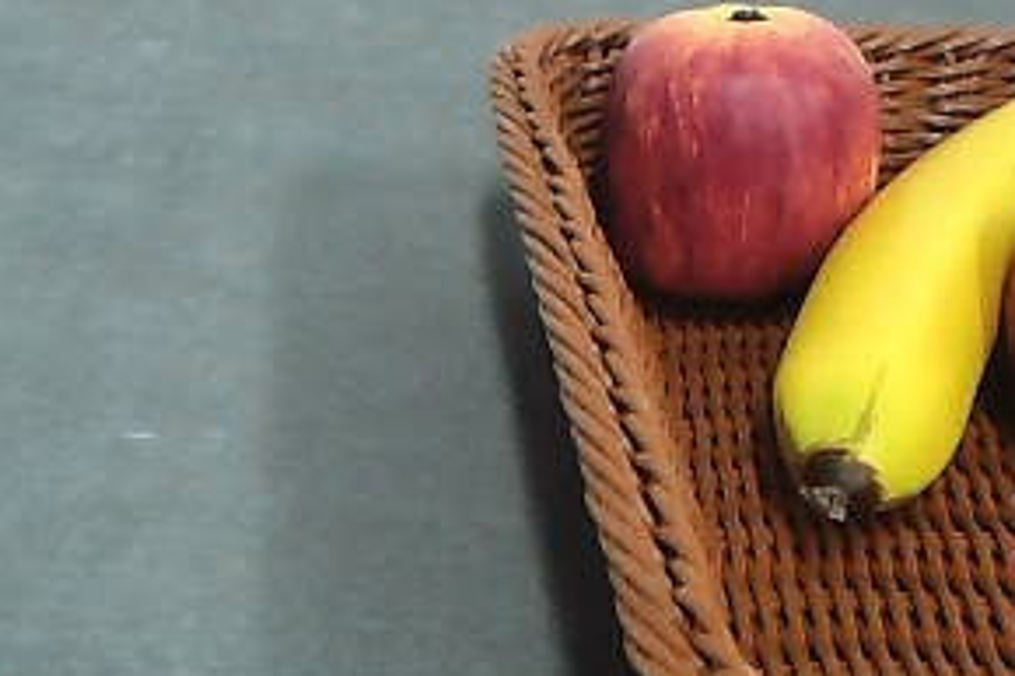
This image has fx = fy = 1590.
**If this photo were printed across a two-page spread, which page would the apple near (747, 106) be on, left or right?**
Right

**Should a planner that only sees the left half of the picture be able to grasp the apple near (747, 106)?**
No

